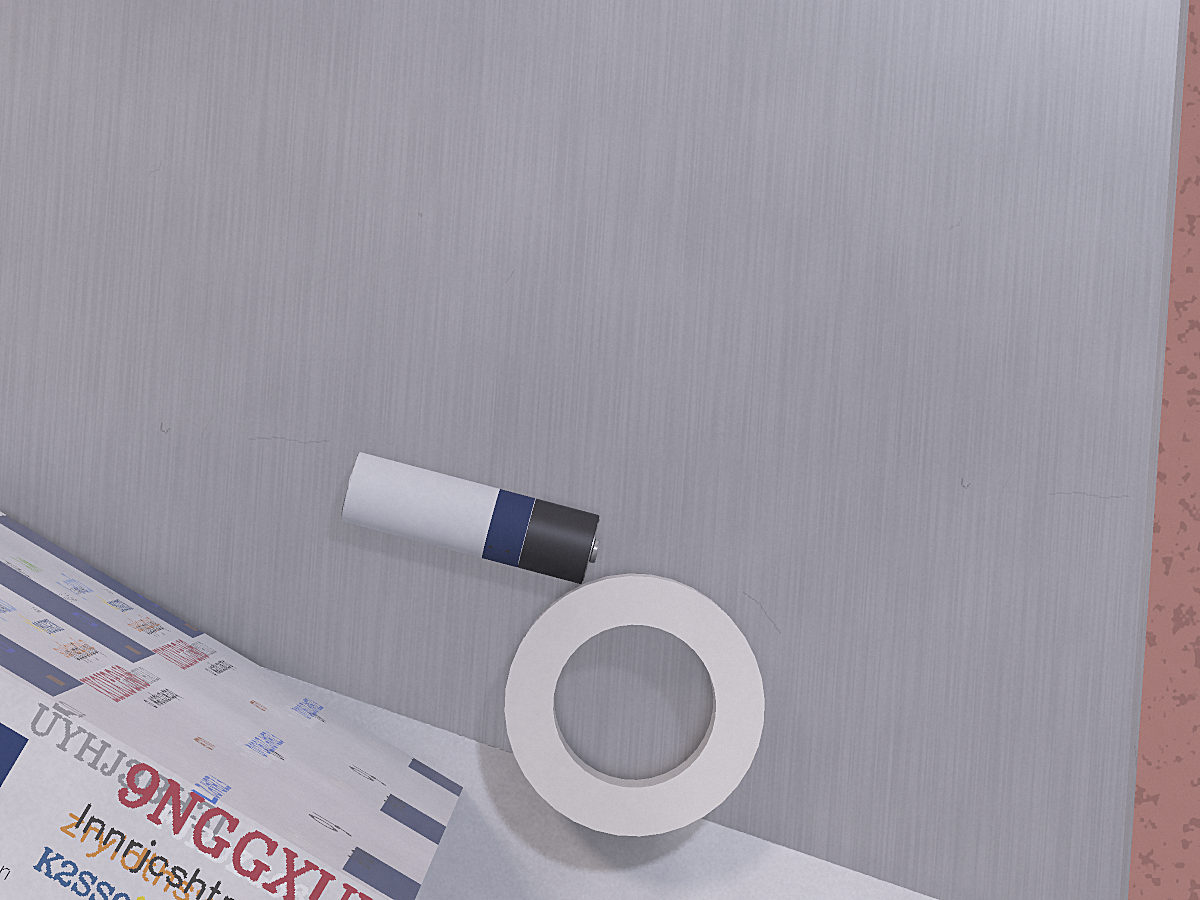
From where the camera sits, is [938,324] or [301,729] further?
[938,324]

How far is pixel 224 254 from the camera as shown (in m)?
0.771

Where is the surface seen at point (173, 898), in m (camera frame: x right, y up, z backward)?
(-0.061, -0.065, -0.550)

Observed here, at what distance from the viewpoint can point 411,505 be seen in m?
0.756

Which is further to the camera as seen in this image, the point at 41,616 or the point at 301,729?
the point at 301,729

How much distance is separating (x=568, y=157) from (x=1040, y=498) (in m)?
0.117

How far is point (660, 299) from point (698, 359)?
0.047 feet

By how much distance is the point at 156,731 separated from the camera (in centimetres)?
58.4

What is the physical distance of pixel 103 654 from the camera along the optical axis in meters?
0.638

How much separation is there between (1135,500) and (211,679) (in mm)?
197

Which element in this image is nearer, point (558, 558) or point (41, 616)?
point (41, 616)

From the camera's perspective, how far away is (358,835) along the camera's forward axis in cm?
60.2

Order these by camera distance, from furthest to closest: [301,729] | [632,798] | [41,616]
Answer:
[632,798], [301,729], [41,616]

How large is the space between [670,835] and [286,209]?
0.485ft

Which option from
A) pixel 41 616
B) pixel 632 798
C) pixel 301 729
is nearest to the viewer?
pixel 41 616

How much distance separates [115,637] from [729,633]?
135 mm

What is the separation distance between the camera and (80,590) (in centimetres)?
71.2

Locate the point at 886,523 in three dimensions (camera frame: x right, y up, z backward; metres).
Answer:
(0.058, -0.015, -0.771)

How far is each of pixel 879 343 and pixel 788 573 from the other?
5.0cm

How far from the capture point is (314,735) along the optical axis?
70.3 cm

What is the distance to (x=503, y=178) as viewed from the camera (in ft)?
2.530

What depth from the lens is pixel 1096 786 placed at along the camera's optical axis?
771 mm

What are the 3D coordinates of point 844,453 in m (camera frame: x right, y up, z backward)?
(0.049, -0.001, -0.771)
